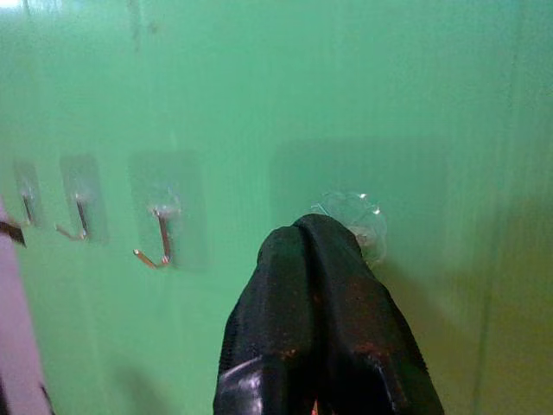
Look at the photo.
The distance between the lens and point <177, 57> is 13.8 cm.
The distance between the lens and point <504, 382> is 9.3 cm.
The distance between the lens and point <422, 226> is 9.6 cm.
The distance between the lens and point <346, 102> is 9.9 cm.
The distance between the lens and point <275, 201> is 12.3 cm.
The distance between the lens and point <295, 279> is 7.0 cm.
